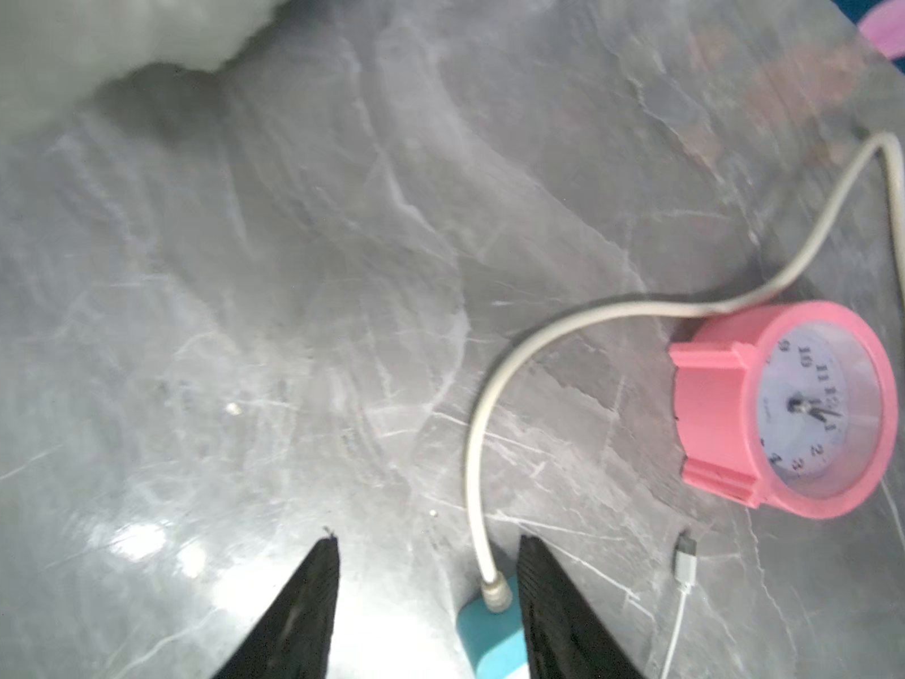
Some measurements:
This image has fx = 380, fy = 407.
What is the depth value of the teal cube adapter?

Roughly 17.1 cm.

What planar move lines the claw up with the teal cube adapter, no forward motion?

2.6 cm to the right; 9.9 cm down.

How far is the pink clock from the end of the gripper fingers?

Roughly 20.8 cm.

